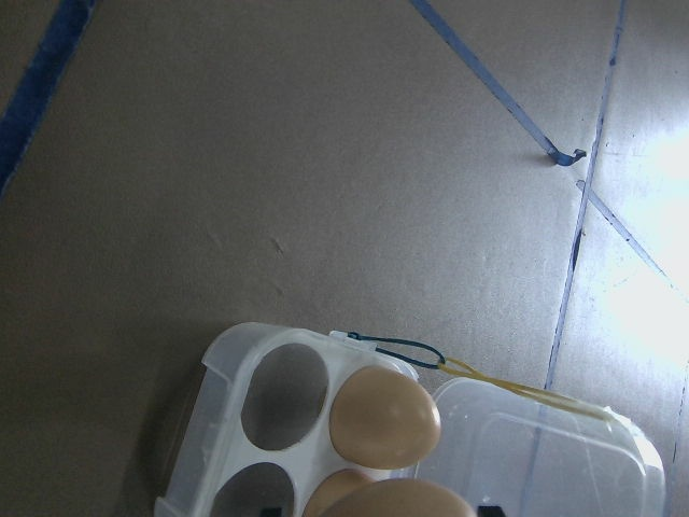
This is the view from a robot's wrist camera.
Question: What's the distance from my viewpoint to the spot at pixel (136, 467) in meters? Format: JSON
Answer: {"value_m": 0.187}

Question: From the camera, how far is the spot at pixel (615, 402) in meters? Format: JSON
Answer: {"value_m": 0.512}

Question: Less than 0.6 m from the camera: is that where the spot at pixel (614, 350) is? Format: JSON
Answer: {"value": true}

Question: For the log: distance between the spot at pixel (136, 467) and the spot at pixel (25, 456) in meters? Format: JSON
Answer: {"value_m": 0.038}

